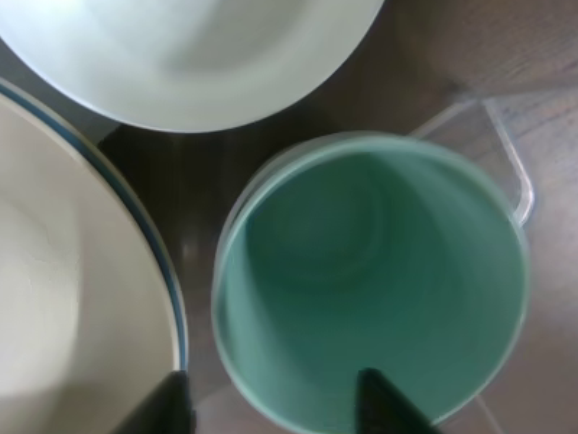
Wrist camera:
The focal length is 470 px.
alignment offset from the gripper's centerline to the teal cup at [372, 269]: right 4.2cm, down 3.8cm
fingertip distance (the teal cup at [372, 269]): 12.6cm
